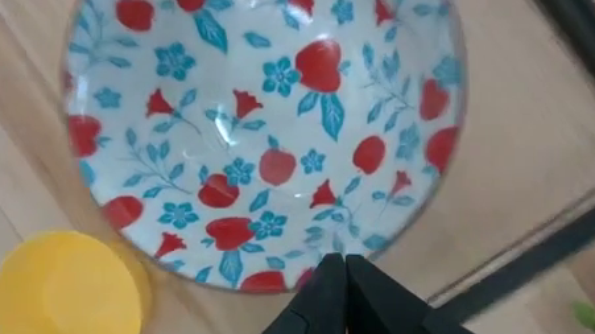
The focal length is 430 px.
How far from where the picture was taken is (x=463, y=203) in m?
0.332

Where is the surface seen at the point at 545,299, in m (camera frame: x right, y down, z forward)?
(0.196, 0.104, 0.327)

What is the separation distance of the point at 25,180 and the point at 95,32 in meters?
0.281

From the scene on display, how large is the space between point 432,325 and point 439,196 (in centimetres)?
28.1

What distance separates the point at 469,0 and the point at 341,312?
0.325 metres

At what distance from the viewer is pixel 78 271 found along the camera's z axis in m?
0.346

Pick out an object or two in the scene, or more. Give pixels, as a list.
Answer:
- floral bowl [263,114]

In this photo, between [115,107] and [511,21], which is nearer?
[115,107]

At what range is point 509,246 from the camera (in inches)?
12.98

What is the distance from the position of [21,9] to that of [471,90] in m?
0.371

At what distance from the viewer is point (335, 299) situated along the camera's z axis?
3.04 inches

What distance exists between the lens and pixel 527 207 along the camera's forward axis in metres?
0.328

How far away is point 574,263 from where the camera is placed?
0.327m

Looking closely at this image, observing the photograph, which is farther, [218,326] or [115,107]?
[218,326]

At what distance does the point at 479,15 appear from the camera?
0.331 meters

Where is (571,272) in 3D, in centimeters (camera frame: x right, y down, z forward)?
(21.6, 8.3, 32.6)

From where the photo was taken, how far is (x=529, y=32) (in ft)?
1.077
